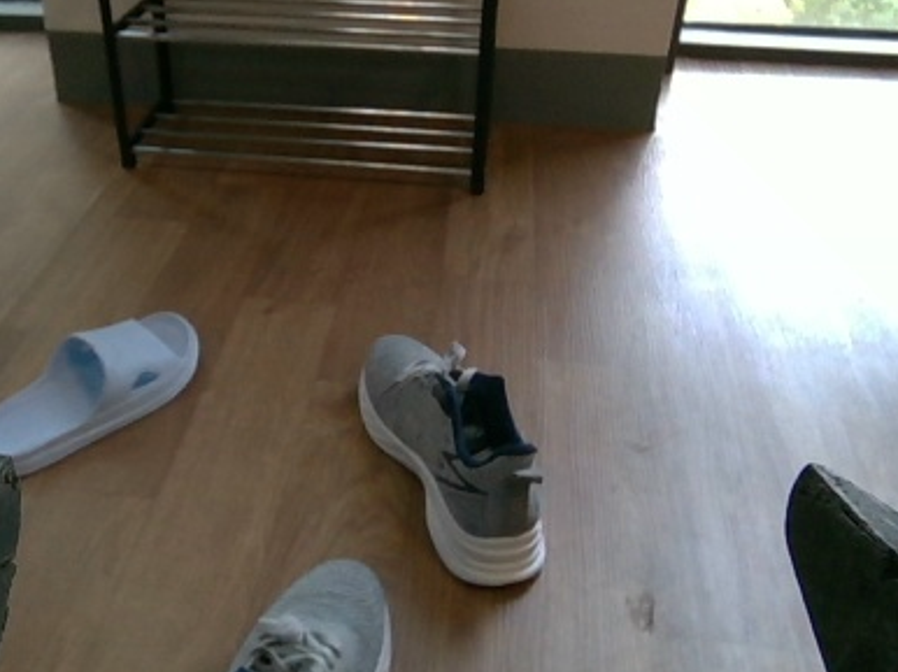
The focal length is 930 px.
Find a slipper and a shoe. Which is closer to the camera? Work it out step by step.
Slipper: at (108, 375), depth ≈ 83.9 cm
Shoe: at (433, 410), depth ≈ 74.4 cm
Compare the depths: 74.4 < 83.9
Closer to the camera: shoe
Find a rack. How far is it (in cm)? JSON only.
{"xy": [438, 143], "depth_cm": 141.3}
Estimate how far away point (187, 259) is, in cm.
113.9
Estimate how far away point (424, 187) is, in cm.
130.5
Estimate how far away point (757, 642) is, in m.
0.681
